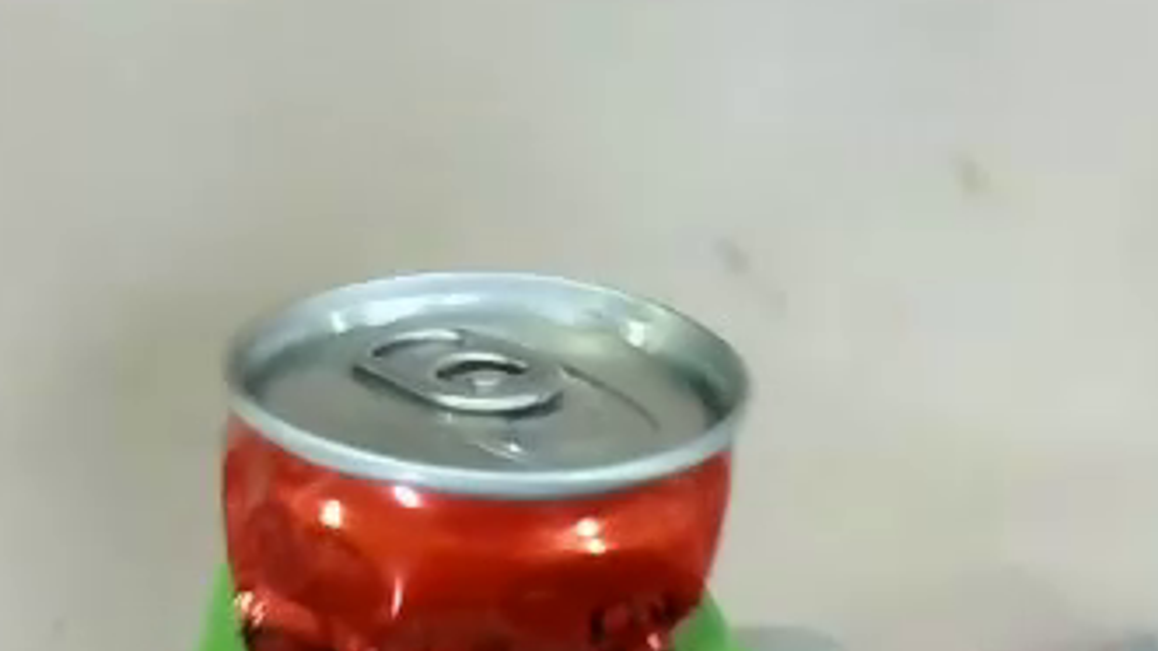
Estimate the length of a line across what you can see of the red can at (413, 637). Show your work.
Actual size ≈ 3.9 cm
Edges: (250, 631), (663, 647)
Size in the image = √((663 - 250)² + (647 - 631)²) = 413 px
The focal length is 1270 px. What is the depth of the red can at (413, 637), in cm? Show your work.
Depth = focal length · actual size / size in the image = 1270 · 3.9 / 413 = 12.0 cm
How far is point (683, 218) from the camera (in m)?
0.27
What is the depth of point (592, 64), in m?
0.27
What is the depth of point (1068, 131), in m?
0.27
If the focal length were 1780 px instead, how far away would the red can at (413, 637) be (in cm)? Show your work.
Depth = focal length · actual size / size in the image = 1780 · 3.9 / 413 = 16.8 cm
